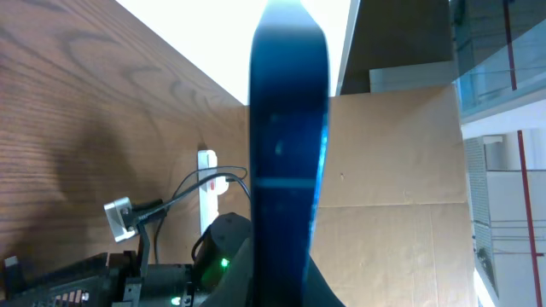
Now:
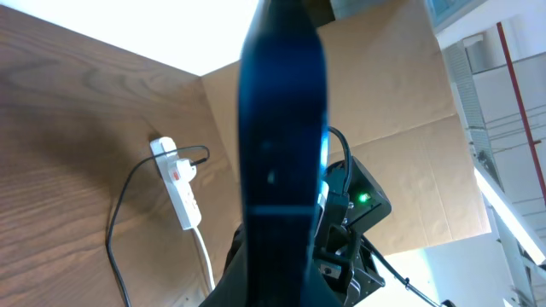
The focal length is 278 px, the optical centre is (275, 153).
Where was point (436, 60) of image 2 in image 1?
[458, 148]
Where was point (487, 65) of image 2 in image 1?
[502, 166]
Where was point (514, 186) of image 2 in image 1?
[510, 294]
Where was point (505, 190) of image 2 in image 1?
[499, 296]
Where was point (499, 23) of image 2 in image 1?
[520, 131]
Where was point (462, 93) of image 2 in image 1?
[474, 186]
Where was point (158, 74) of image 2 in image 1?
[217, 96]
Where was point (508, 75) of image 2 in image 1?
[520, 181]
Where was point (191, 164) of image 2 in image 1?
[226, 180]
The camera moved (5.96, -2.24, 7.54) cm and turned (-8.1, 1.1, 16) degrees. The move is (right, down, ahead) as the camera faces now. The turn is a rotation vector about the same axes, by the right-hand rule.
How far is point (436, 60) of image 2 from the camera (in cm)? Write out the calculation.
Same point in image 1: (458, 148)
Lens distortion: small
Corrected for the turn = (458, 148) rotated by (8.1, -1.1, -16) degrees = (441, 59)
Shift in x = 441 - 436 = 5 px, too small to triangulate
Estimated depth ≈ 83.8 cm
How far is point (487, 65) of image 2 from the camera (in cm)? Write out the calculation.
Same point in image 1: (502, 166)
Lens distortion: small
Corrected for the turn = (502, 166) rotated by (8.1, -1.1, -16) degrees = (487, 64)
Shift in y = 64 - 65 = -1 px, too small to triangulate
Estimated depth ≈ 256.2 cm
